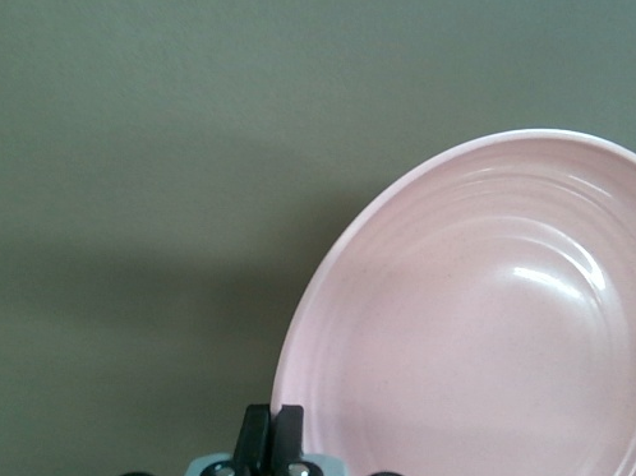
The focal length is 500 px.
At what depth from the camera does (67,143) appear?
22.8 centimetres

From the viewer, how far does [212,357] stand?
266mm

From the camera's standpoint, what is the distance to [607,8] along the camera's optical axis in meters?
0.300

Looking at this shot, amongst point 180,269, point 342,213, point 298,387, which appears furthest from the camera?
point 342,213

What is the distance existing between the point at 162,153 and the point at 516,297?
172 millimetres

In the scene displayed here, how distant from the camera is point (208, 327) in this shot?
0.860ft

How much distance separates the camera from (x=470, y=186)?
16.2 cm

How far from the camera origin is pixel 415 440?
0.177 meters

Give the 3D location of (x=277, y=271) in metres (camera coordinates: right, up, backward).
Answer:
(-0.022, -0.018, -0.268)

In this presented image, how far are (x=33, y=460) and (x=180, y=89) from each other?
0.203 metres

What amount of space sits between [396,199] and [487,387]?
0.267ft

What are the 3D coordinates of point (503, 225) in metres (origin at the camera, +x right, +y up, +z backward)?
(0.064, 0.004, -0.171)

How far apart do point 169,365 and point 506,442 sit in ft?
0.550

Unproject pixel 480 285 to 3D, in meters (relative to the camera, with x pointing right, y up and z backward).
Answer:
(0.057, -0.017, -0.175)

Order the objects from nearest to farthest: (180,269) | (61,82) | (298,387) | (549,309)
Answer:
(298,387) < (549,309) < (61,82) < (180,269)

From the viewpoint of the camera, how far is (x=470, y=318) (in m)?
0.176

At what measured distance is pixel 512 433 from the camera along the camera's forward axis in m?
0.185

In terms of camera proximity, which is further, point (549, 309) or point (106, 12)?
point (106, 12)

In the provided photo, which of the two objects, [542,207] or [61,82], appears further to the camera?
[61,82]

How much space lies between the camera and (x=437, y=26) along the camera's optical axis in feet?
0.890

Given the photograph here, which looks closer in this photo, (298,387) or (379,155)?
(298,387)

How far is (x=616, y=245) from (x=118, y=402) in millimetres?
240

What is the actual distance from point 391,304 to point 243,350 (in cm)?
12.8
